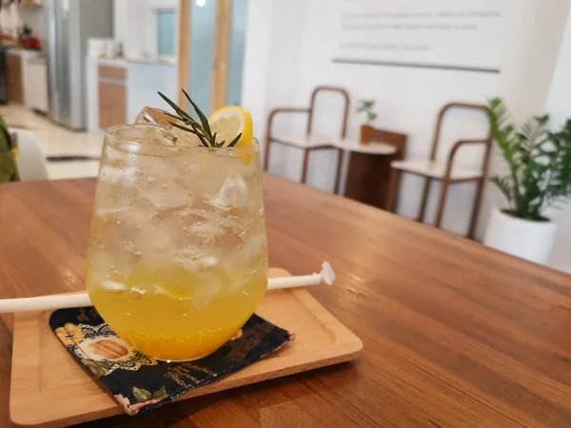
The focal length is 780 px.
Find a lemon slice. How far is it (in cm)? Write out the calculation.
Position in the image: (232, 125)
Endpoints: (212, 114), (253, 137)
Apparent span = √((253 - 212)² + (137 - 114)²) = 47 px
True span ≈ 2.4 cm
Depth = focal length × true span / apparent span = 780 × 2.4 / 47 = 39.8 cm
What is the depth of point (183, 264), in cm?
37.5
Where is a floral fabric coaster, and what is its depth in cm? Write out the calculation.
Position in the image: (150, 372)
Endpoints: (72, 355), (289, 340)
Apparent span = √((289 - 72)² + (355 - 340)²) = 218 px
True span ≈ 11.1 cm
Depth = focal length × true span / apparent span = 780 × 11.1 / 218 = 39.7 cm
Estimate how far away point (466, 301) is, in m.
0.527
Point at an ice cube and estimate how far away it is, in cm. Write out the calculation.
Position in the image: (231, 194)
Endpoints: (215, 206), (245, 183)
Apparent span = √((245 - 215)² + (206 - 183)²) = 38 px
True span ≈ 1.9 cm
Depth = focal length × true span / apparent span = 780 × 1.9 / 38 = 39.0 cm
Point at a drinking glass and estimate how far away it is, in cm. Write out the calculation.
Position in the image: (175, 243)
Endpoints: (164, 128), (183, 359)
Apparent span = √((183 - 164)² + (359 - 128)²) = 232 px
True span ≈ 11.3 cm
Depth = focal length × true span / apparent span = 780 × 11.3 / 232 = 38.0 cm
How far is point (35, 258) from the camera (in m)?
0.535
